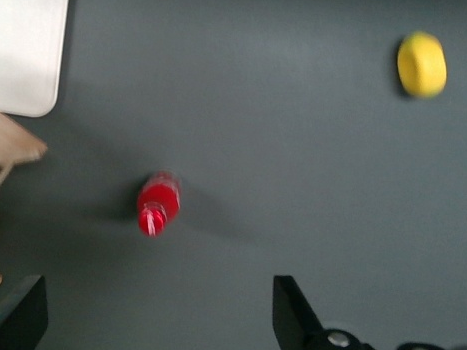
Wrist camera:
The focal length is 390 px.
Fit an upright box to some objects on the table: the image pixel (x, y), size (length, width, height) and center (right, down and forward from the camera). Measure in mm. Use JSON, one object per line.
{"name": "red bottle", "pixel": [158, 203], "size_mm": [45, 44, 187], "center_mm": [-92, 25, 490]}

